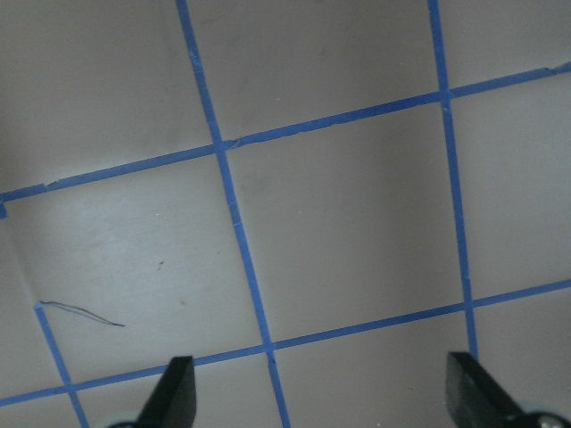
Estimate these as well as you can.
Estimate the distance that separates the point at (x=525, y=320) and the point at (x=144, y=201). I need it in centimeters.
That's roughly 46 centimeters.
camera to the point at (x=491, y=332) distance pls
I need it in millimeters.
The point at (x=491, y=332) sits about 493 millimeters away.
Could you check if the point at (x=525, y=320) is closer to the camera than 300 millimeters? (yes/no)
No
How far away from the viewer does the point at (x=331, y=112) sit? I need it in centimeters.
43 centimeters, roughly.
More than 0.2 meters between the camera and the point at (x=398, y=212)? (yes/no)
Yes
